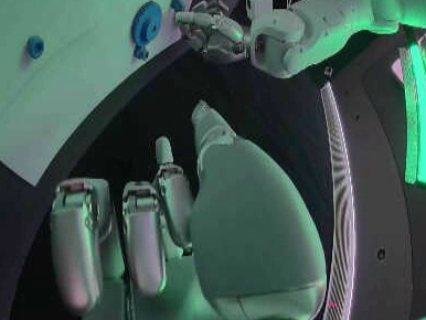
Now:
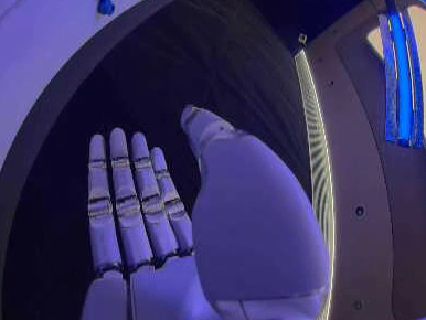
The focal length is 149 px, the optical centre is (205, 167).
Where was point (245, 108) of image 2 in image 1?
[269, 145]
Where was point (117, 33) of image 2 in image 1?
[149, 73]
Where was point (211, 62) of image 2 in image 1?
[238, 97]
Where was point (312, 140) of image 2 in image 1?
[336, 177]
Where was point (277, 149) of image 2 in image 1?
[300, 187]
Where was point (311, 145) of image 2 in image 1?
[335, 182]
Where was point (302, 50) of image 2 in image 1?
[328, 83]
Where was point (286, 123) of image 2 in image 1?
[310, 159]
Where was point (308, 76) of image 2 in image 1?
[333, 109]
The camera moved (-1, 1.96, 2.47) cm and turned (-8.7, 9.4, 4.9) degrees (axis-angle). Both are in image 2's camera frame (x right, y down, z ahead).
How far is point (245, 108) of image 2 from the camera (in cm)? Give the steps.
Same point in image 1: (269, 145)
Lens distortion: too large to triangulate
Depth: about 98.7 cm
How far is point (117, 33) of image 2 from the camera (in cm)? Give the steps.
Same point in image 1: (149, 73)
Lens distortion: too large to triangulate
Depth: about 23.9 cm
